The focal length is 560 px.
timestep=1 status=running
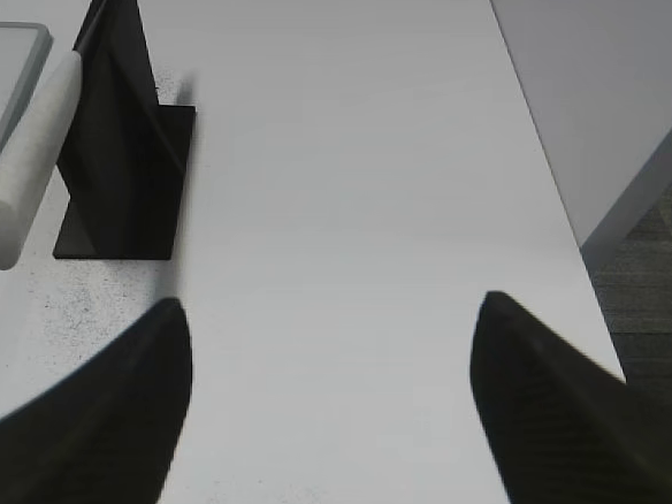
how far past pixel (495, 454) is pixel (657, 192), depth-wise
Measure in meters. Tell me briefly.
By about 0.273 m.
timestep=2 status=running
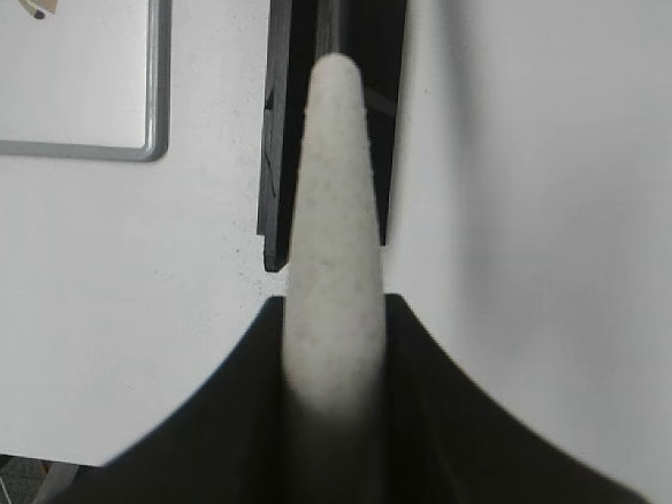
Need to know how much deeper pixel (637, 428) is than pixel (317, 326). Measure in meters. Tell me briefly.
Close to 0.254 m.
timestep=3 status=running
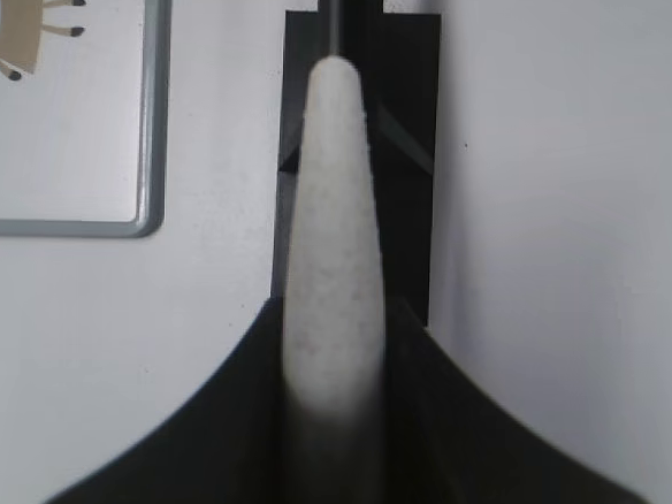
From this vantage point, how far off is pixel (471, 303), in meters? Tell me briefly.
0.281 m, roughly.
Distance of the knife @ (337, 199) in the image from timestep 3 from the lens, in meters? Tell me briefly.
Roughly 0.104 m.
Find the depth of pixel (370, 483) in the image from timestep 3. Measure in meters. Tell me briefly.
Looks like 0.088 m.
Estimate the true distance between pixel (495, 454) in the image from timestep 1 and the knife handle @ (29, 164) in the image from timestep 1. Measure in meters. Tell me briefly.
Somewhere around 0.229 m.
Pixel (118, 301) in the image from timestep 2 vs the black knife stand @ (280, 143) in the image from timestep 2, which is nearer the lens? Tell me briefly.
The closer one is the black knife stand @ (280, 143) in the image from timestep 2.
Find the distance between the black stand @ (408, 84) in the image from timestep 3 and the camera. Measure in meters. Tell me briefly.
Estimated at 0.276 m.
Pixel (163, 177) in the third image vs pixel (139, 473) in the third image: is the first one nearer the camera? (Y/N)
N
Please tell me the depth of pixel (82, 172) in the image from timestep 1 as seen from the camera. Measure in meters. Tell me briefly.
Pixel (82, 172) in the image from timestep 1 sits about 0.323 m away.
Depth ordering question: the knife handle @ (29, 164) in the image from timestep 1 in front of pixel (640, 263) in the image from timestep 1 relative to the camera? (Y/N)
Y
